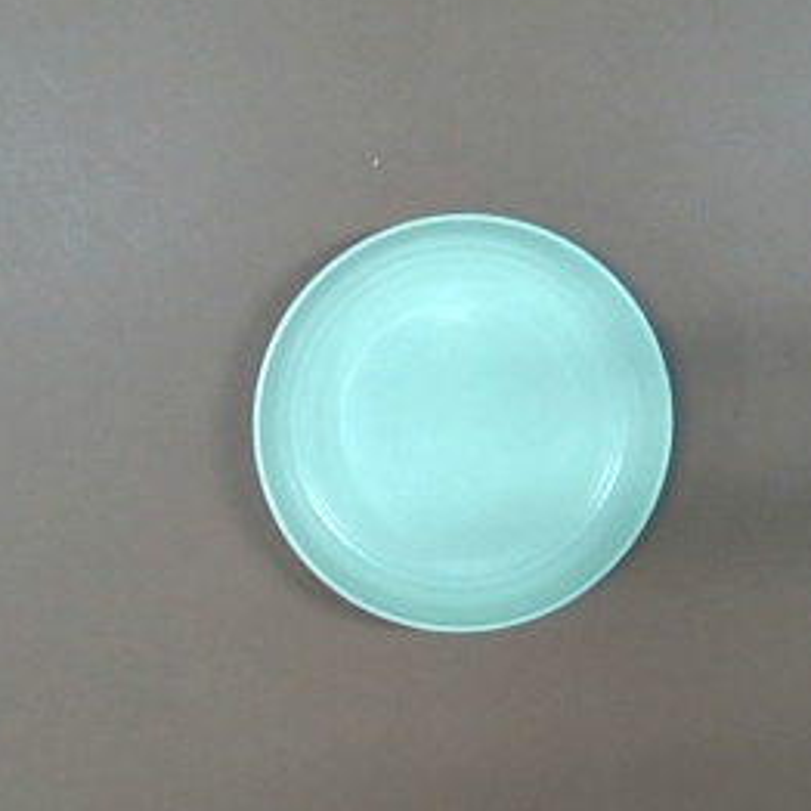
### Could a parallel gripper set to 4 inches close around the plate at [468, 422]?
No.

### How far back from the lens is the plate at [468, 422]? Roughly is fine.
The depth is 0.54 metres.

